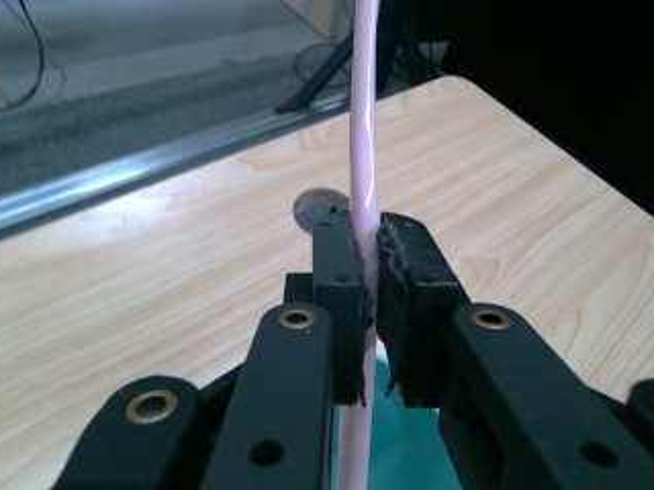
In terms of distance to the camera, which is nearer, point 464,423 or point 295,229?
point 464,423

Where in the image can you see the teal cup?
[403,442]

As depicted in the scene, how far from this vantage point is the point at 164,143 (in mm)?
1223

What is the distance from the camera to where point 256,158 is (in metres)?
0.351

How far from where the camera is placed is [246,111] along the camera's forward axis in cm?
137.3

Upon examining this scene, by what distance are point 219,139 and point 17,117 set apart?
54.9 centimetres

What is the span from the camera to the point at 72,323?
0.245 meters

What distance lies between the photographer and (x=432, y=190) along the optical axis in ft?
1.194

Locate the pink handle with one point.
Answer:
[362, 133]

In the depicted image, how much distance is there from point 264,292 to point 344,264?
203 mm

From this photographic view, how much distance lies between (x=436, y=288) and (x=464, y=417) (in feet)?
0.070

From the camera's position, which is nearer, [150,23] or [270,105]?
[270,105]

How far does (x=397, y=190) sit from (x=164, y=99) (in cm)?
119.5

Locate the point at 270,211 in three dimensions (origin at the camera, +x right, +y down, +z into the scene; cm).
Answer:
(-4.1, -2.4, 32.0)

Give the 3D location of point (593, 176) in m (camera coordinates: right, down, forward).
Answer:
(0.249, -0.064, 0.415)

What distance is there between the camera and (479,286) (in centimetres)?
31.2

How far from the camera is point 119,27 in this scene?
4.970ft

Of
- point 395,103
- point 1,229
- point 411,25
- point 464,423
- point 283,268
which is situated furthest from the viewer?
point 411,25

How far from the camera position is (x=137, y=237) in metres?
0.287
